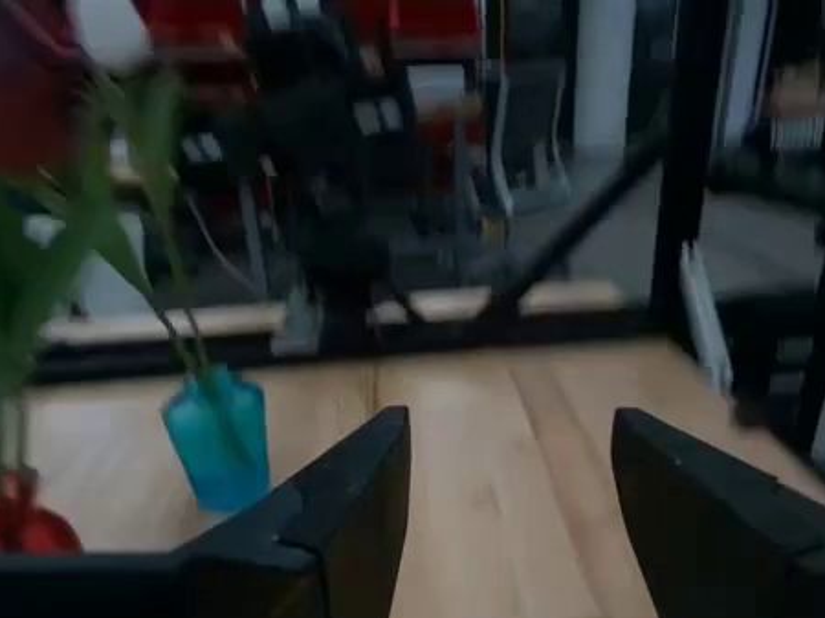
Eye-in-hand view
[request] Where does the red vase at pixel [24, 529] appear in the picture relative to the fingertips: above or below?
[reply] below
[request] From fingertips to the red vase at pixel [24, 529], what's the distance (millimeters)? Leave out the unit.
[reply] 305
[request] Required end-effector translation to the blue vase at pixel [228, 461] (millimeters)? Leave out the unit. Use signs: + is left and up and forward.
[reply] (+169, -157, +244)
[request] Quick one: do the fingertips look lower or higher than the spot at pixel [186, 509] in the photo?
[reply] higher
